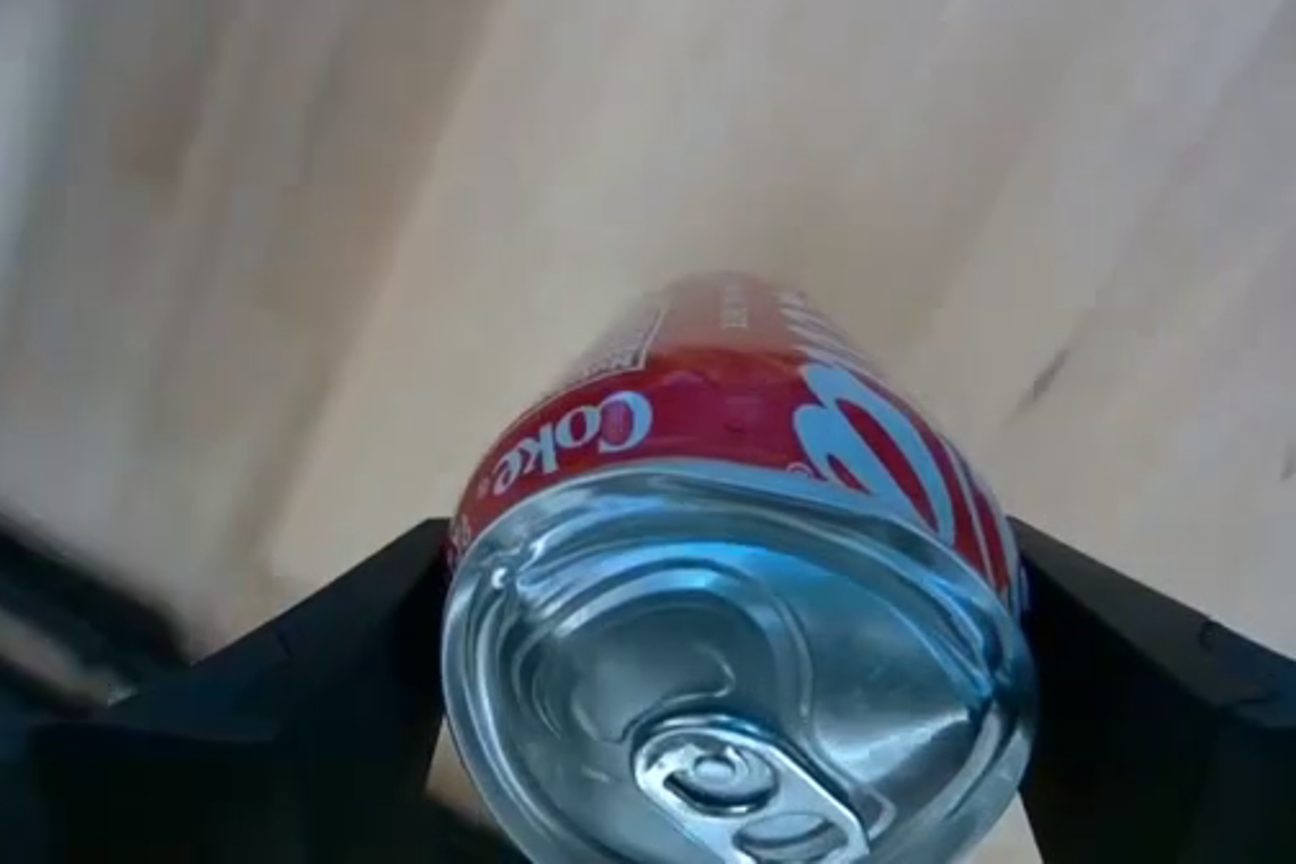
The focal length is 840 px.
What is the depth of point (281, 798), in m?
0.065
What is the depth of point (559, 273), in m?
0.318
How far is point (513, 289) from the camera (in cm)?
32.2
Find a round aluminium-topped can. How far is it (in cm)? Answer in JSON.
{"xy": [741, 680], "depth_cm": 7.5}
